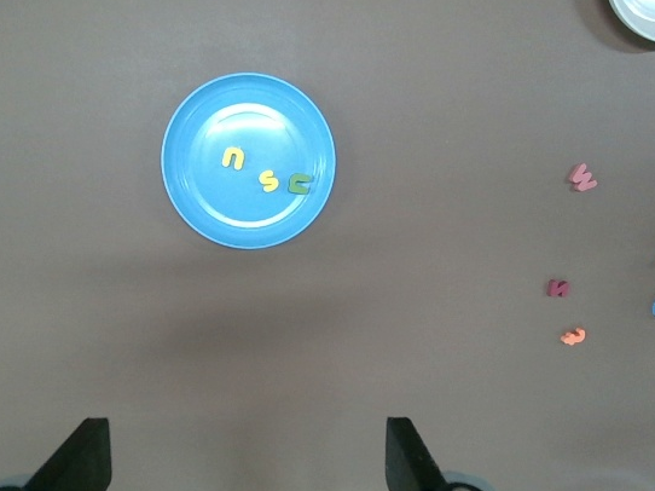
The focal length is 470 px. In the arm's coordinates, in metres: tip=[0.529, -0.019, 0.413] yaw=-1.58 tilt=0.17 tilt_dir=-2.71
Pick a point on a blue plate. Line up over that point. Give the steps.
Blue plate: pixel (247, 143)
Going straight down, the gripper lands at: (244, 219)
Gap right in the picture ≈ 0.005 m
Gap up in the picture ≈ 0.089 m
Picture right, in the arm's axes = (cos(yaw), sin(yaw)) = (cos(-1.58), sin(-1.58)) = (-0.009, -1.000)
Picture up, in the arm's axes = (-sin(yaw), cos(yaw)) = (1.000, -0.009)
Move = gap right · picture right + gap up · picture up = 0.005 · (-0.009, -1.000) + 0.089 · (1.000, -0.009) = (0.089, -0.006) m
New position = tip + move = (0.529, -0.019) + (0.089, -0.006) = (0.618, -0.025) m
Distance to move = √(0.089² + (-0.006)²) = 0.089 m
Lined up before the move (within 0.02 m)? 0.089 ≥ 0.02, so no
